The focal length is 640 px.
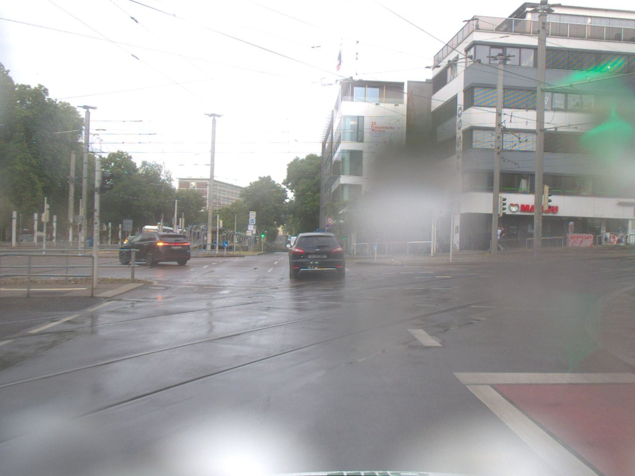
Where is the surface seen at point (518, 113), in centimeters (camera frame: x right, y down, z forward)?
(1545, -914, 4861)

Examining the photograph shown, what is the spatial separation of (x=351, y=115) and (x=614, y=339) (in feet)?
174

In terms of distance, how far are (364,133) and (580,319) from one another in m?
49.9

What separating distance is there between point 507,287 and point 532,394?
439 inches

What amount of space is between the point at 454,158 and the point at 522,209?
7.14 metres

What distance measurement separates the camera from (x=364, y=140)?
60724 millimetres

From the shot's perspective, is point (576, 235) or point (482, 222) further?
point (482, 222)

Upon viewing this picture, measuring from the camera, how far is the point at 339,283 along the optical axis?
19.8 m

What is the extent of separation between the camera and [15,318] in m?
11.5

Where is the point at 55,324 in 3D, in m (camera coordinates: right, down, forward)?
(-4.28, 1.35, 10.67)

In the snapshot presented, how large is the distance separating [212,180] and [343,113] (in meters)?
14.6

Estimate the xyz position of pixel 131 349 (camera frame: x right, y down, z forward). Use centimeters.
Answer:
(-242, 139, 848)

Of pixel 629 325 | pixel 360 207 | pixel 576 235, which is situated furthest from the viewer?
pixel 360 207

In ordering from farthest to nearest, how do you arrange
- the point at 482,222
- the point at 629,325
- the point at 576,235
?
the point at 482,222 → the point at 576,235 → the point at 629,325

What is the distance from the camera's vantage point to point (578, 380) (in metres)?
6.85

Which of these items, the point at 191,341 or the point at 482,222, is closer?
the point at 191,341

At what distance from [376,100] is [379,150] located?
457 cm

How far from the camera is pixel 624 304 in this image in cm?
1341

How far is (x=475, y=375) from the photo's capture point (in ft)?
23.3

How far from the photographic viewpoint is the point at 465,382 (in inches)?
271

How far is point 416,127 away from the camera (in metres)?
62.0

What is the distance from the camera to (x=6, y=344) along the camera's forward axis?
883 cm

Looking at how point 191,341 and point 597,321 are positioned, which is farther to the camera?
point 597,321
